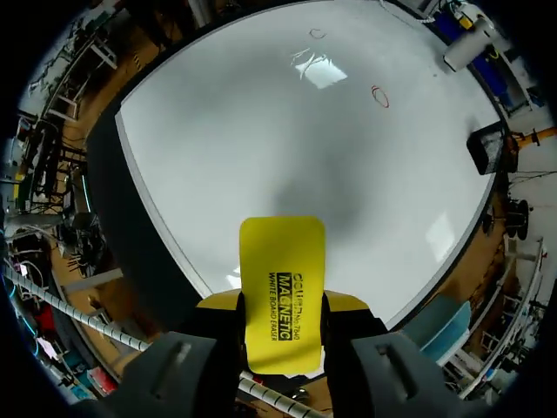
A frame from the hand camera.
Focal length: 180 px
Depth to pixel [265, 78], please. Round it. 20cm
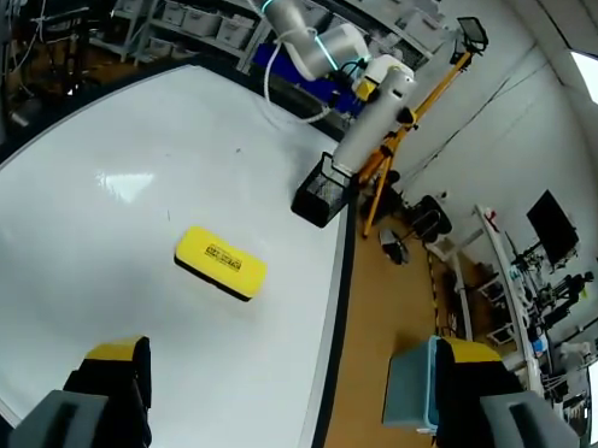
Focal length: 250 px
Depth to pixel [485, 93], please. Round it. 177cm
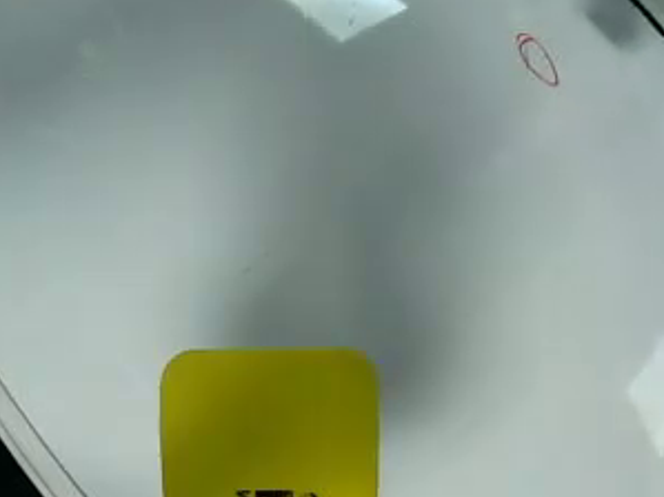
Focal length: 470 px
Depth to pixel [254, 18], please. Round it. 23cm
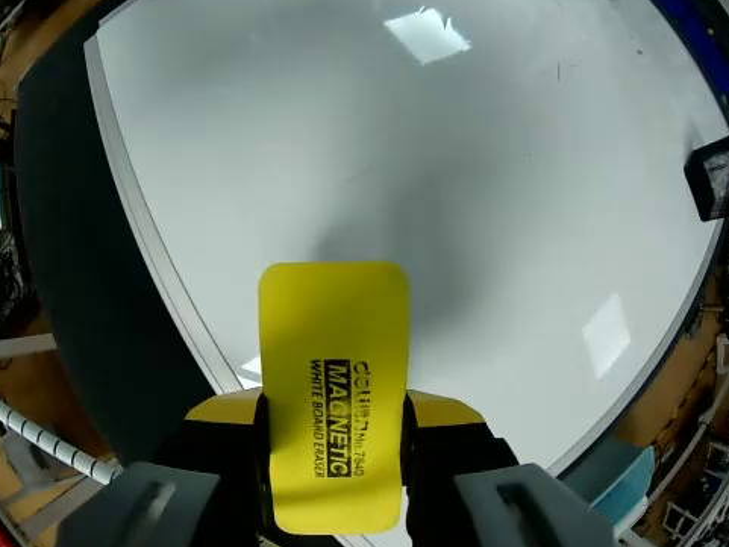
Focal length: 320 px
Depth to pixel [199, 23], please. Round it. 17cm
